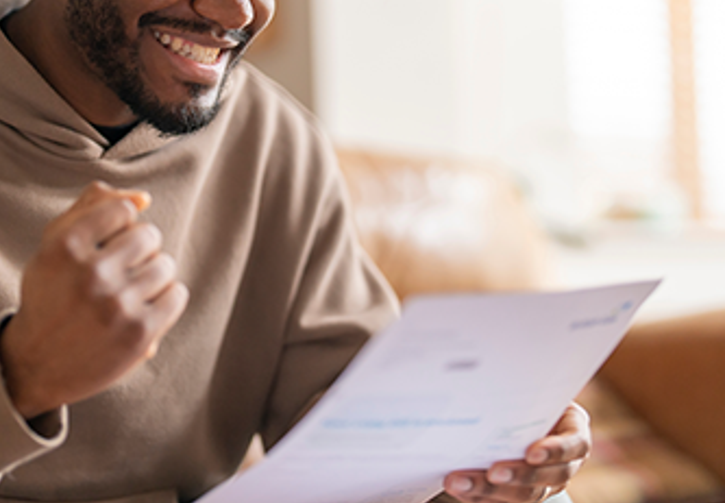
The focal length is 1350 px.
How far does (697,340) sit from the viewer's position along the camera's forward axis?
191 centimetres

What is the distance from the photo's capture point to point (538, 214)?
9.80 ft

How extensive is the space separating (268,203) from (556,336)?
63 cm

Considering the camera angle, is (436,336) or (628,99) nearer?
(436,336)

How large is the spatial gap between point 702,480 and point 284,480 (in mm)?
1244

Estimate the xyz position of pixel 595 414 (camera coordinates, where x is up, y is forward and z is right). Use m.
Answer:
(-0.24, 2.02, 0.34)

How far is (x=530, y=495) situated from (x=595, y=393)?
112 cm

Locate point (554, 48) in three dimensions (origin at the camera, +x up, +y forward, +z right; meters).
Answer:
(0.46, 3.04, 0.43)

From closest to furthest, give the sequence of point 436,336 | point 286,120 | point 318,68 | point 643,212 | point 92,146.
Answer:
point 436,336 → point 92,146 → point 286,120 → point 318,68 → point 643,212

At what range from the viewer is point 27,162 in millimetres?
1137

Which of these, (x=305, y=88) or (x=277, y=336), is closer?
(x=277, y=336)

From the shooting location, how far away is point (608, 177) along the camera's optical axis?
359 cm

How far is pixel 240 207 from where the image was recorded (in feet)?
4.22

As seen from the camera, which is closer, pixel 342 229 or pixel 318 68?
pixel 342 229

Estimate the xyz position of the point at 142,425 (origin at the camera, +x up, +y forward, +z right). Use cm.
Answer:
(-15, 115, -19)

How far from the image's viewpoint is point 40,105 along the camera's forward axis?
113 centimetres

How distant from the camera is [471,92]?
9.70 ft

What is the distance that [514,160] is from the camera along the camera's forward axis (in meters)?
2.99

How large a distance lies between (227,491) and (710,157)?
3.24m

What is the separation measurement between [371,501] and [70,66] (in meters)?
0.50

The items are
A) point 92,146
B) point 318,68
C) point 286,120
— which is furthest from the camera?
point 318,68

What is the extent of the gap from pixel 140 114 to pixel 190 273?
6.5 inches

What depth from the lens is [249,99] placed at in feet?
4.48
